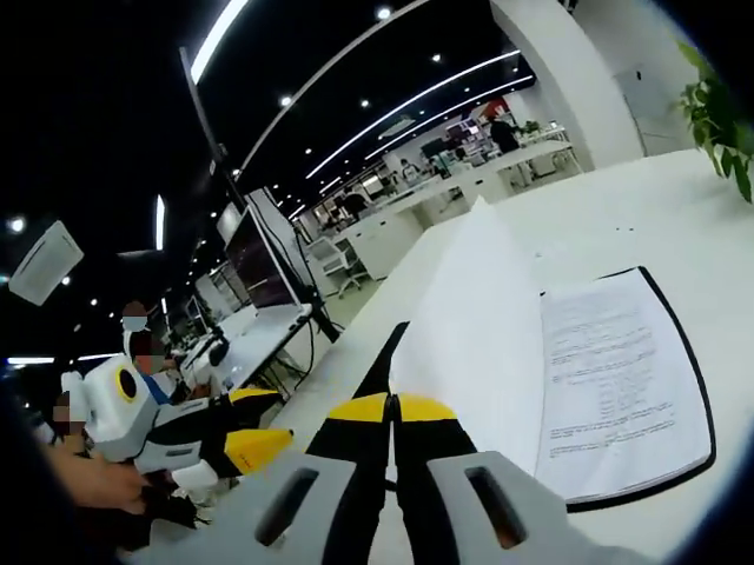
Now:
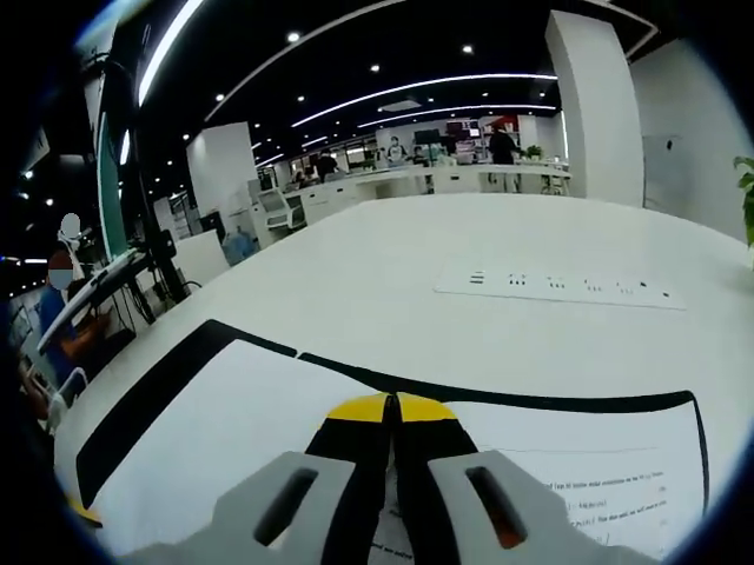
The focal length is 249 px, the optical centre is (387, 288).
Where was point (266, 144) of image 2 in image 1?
[287, 200]
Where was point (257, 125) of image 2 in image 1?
[276, 186]
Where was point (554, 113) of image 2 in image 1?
[532, 82]
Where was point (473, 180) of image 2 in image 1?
[494, 179]
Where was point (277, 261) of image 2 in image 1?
[411, 284]
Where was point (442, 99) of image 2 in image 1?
[432, 107]
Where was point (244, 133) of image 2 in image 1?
[266, 197]
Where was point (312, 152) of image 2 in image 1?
[333, 195]
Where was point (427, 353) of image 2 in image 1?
[533, 286]
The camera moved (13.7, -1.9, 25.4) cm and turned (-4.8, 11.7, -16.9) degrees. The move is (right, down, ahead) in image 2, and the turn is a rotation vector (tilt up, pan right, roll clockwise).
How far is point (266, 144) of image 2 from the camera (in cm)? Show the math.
Match in image 1: (287, 200)
Lens distortion: too large to triangulate
Estimated depth ≈ 463.0 cm
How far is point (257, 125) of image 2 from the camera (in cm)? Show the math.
Match in image 1: (276, 186)
Lens distortion: too large to triangulate
Estimated depth ≈ 394.9 cm
